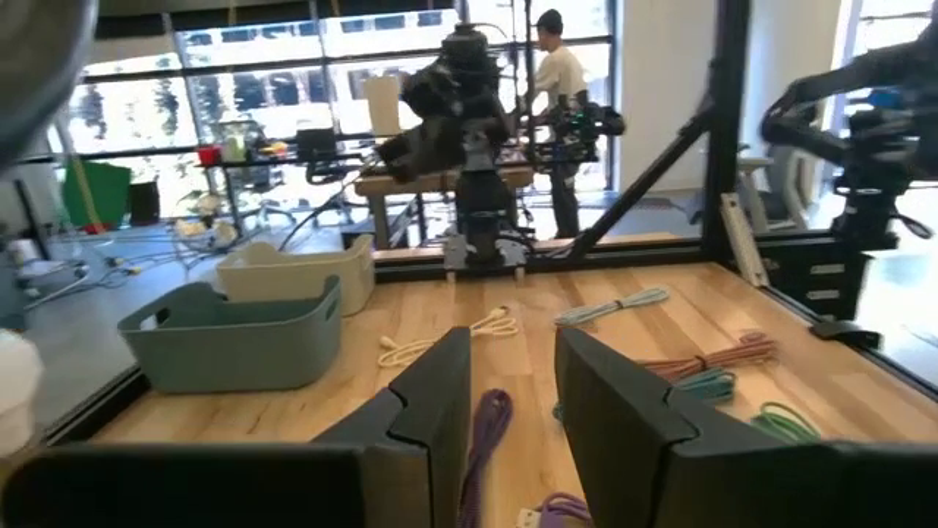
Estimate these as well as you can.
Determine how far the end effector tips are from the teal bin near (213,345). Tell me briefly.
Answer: The gap is 0.429m.
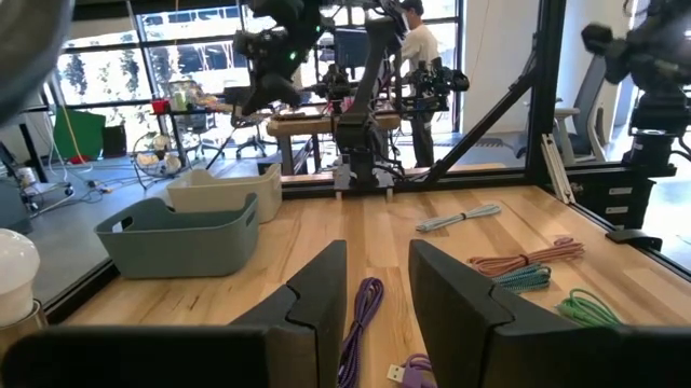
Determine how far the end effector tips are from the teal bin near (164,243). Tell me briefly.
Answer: The gap is 0.422m.
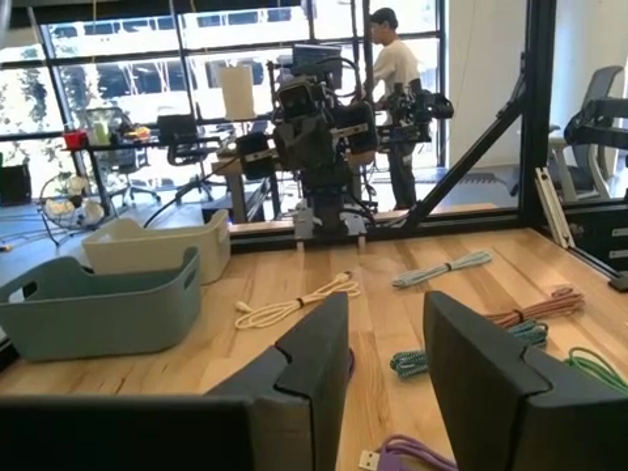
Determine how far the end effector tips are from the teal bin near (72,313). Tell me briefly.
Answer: The gap is 0.439m.
